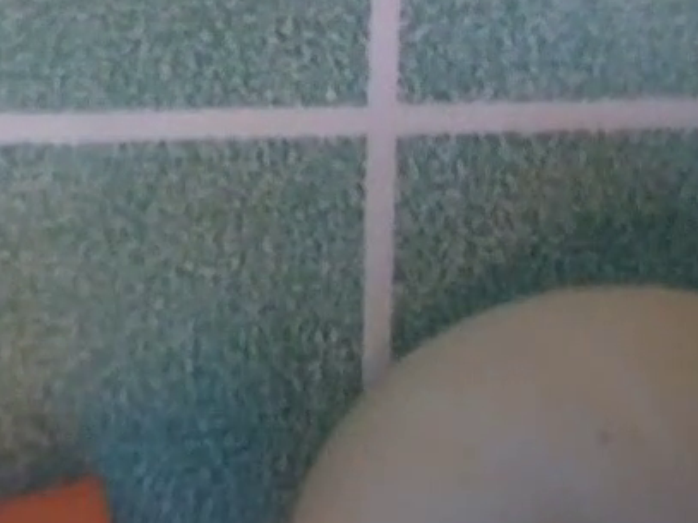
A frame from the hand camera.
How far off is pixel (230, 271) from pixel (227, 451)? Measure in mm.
17 millimetres
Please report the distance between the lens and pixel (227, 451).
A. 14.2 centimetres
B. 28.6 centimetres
A. 14.2 centimetres
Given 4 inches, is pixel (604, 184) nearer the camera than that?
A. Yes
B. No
B. No
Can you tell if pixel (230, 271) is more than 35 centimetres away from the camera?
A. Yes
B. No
B. No
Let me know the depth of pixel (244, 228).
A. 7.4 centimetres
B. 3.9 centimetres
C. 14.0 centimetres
C. 14.0 centimetres
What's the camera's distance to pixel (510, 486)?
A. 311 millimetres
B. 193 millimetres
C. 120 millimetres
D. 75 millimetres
C. 120 millimetres
